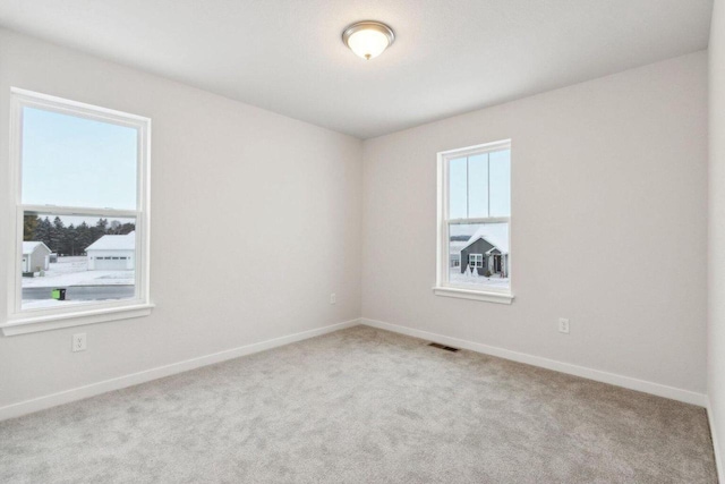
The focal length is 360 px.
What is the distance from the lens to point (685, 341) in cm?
257

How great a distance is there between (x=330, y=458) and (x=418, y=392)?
1009 mm

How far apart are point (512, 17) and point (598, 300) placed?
2.24 meters

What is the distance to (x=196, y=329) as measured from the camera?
3.26m

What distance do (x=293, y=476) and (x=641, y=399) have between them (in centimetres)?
250

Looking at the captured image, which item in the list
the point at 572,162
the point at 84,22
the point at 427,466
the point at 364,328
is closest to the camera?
the point at 427,466

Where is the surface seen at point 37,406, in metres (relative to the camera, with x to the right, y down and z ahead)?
(-2.19, 1.11, 2.42)

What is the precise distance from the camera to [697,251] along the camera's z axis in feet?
8.27

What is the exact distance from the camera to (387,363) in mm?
3352

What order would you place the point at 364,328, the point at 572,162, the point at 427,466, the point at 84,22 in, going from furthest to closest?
1. the point at 364,328
2. the point at 572,162
3. the point at 84,22
4. the point at 427,466

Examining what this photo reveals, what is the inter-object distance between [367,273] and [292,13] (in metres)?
3.23

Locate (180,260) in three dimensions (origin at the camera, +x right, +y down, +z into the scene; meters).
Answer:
(-1.59, 0.16, 3.15)

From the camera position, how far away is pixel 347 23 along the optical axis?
2252mm

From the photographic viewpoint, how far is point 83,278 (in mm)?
2730

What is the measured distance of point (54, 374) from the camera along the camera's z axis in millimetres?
2506

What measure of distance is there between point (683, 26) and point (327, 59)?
231cm

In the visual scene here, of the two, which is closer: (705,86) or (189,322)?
(705,86)

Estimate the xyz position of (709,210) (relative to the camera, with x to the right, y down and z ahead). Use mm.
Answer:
(2251, -206, 2330)

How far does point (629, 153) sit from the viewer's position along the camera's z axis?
2.78 meters

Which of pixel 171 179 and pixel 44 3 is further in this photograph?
pixel 171 179

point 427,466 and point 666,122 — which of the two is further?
point 666,122

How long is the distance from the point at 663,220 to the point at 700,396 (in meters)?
1.25

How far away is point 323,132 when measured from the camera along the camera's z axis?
14.3 ft
